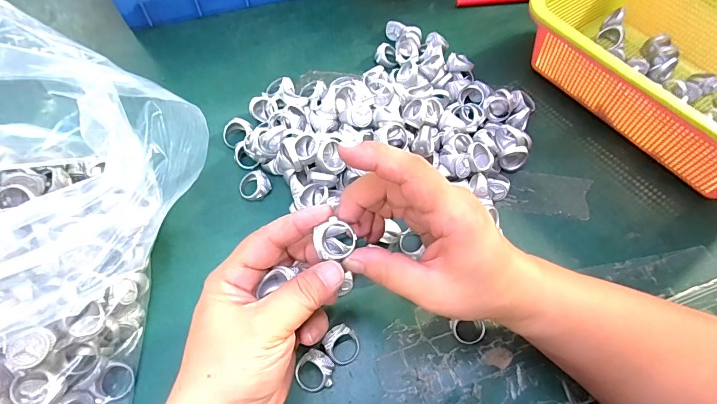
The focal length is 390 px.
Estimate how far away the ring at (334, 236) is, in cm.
22.5
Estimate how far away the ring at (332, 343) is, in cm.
27.6
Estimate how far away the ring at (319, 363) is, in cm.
26.6
